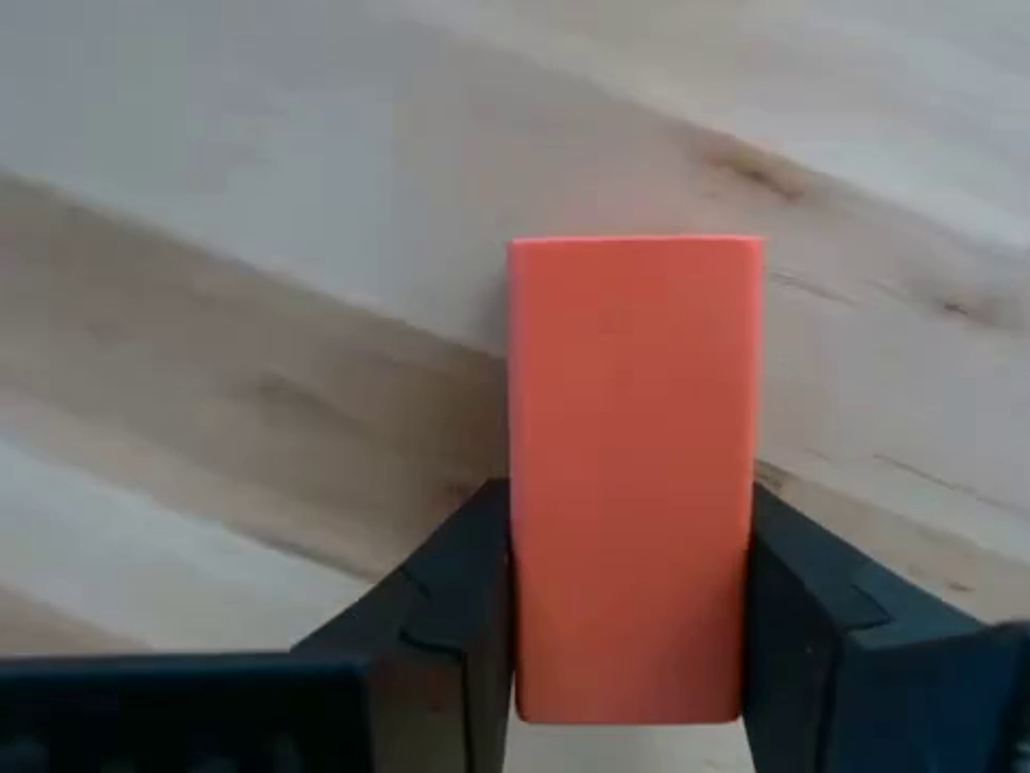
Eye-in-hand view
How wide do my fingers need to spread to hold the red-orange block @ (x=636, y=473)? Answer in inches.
About 1.1 inches
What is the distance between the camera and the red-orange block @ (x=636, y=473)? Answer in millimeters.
About 79 millimeters
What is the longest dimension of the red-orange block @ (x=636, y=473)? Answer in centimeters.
About 5.8 centimeters
